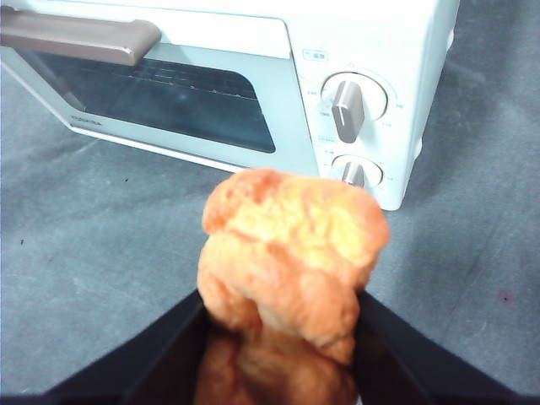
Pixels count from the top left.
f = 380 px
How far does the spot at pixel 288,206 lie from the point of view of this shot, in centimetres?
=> 9.5
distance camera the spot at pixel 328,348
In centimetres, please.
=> 8.9
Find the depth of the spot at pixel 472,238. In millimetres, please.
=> 310
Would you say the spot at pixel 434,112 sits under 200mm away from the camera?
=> No.
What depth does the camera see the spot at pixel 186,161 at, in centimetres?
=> 41.1
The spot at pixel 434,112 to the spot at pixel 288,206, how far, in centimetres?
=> 33.0
